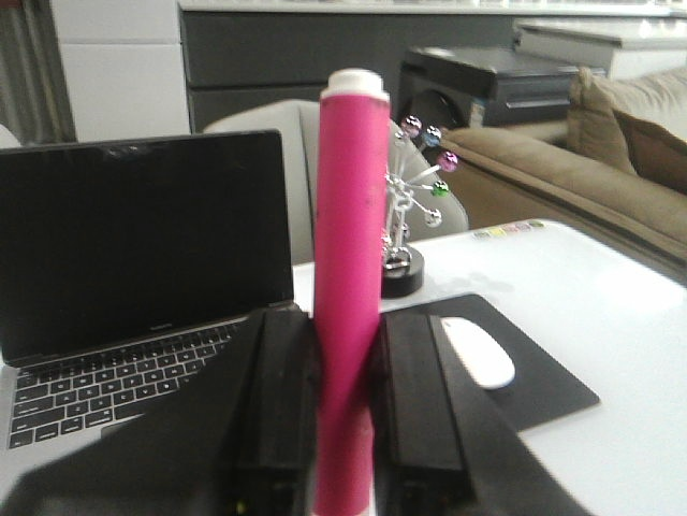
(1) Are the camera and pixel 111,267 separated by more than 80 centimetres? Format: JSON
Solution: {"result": false}
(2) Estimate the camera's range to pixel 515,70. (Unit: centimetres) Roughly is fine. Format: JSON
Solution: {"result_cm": 180}
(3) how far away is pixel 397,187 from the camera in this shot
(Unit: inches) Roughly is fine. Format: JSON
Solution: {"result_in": 25}
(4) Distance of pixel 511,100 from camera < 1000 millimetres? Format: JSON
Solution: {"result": false}
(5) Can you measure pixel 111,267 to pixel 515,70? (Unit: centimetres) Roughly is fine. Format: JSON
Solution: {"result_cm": 162}
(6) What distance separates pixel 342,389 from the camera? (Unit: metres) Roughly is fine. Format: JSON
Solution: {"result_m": 0.11}
